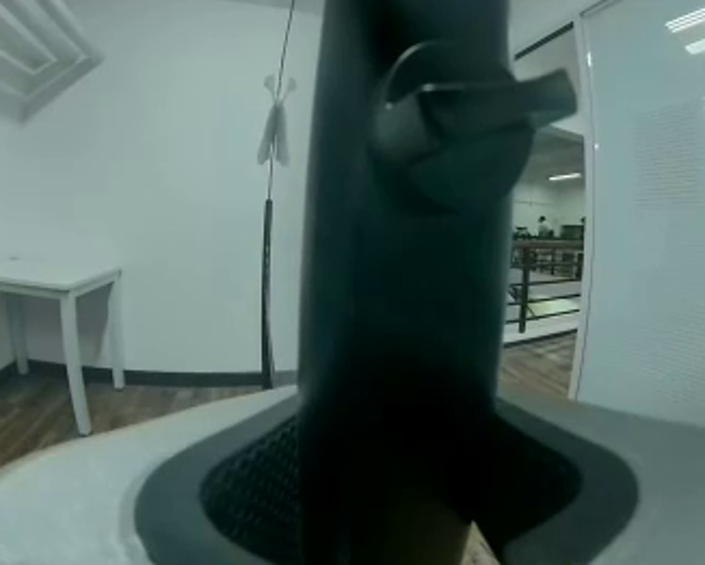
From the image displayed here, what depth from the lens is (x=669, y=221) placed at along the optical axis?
42.57 inches

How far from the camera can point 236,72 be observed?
178.4 cm

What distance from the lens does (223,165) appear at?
1883mm

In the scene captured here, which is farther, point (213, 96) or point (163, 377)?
point (163, 377)

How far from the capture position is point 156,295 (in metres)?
1.93

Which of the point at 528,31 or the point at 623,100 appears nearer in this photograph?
the point at 623,100

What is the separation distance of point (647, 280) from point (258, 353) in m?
2.26

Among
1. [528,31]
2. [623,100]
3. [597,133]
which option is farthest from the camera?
[528,31]

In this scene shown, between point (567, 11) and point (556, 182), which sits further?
point (556, 182)

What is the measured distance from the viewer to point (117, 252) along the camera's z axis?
71.87 inches

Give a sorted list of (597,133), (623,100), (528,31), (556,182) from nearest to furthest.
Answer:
1. (623,100)
2. (597,133)
3. (528,31)
4. (556,182)

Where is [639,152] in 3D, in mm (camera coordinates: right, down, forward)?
(1403, -591, 1165)

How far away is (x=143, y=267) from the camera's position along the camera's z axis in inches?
74.05

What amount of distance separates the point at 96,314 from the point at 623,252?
3041mm

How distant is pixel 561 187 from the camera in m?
3.54

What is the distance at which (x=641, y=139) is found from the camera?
3.738 feet

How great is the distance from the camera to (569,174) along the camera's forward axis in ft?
11.66

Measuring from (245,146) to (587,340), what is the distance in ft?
7.62

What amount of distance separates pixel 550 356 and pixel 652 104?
2214 mm

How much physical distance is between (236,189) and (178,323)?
3.031 feet

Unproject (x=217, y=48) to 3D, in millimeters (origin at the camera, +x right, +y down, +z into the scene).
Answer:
(-919, -1472, 1721)

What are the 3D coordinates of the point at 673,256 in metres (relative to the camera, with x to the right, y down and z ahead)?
(1.442, -0.059, 1.083)

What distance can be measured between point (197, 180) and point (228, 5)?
1237mm
